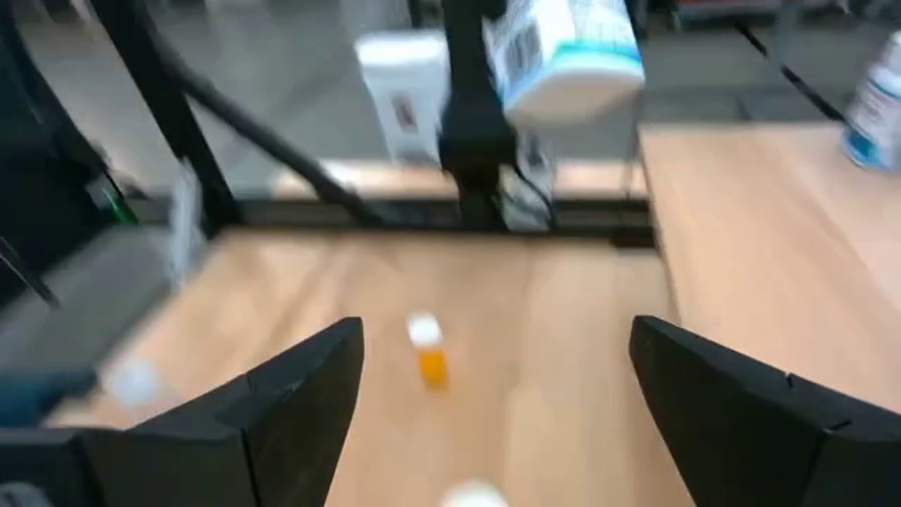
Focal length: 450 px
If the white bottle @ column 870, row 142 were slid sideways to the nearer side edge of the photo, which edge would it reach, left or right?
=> right
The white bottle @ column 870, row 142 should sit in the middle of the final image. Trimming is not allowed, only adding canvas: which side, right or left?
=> right
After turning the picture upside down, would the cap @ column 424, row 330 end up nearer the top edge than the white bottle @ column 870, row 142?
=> yes
